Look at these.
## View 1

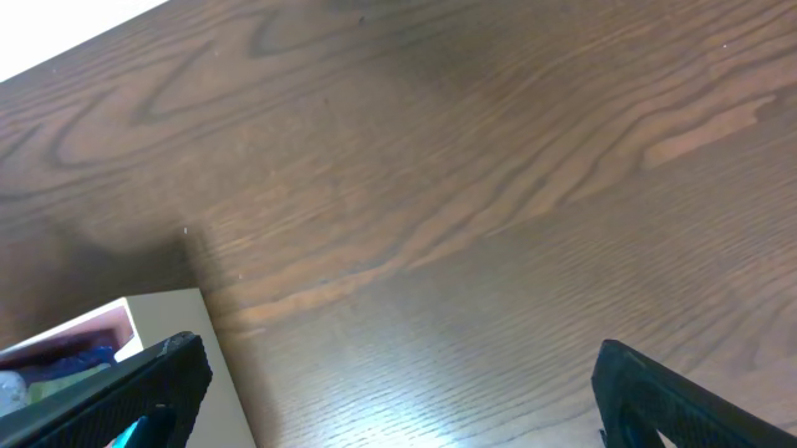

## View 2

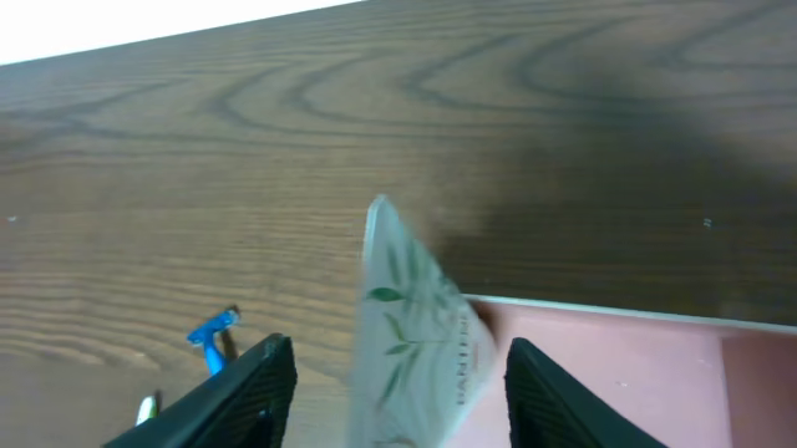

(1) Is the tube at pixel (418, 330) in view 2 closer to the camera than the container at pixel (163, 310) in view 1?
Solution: yep
